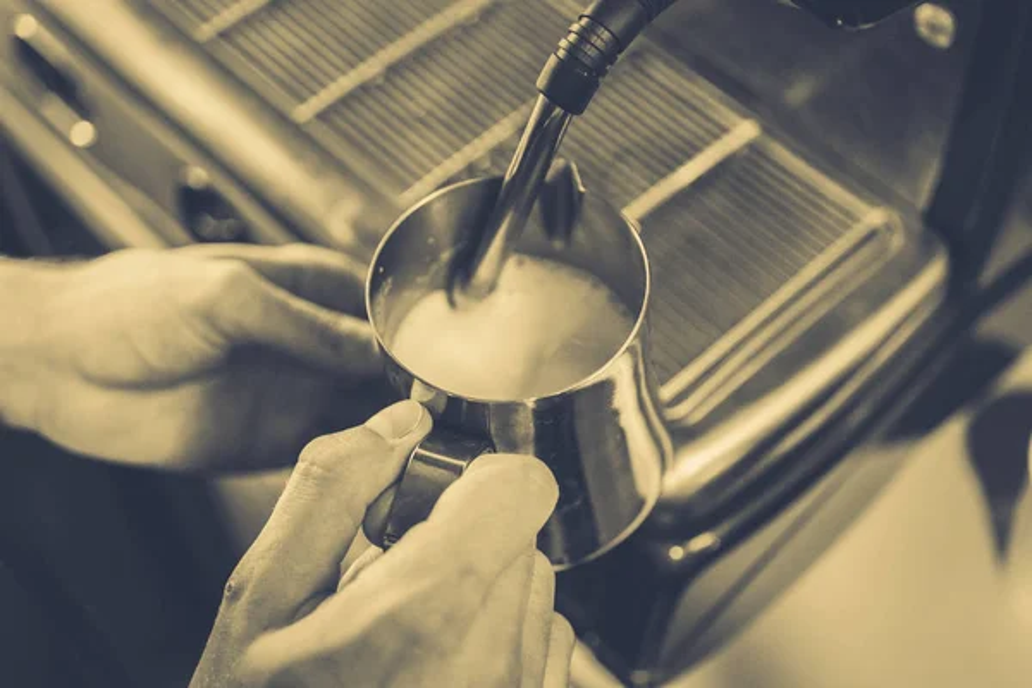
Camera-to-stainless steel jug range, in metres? 0.485m
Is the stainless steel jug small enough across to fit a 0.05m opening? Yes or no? No
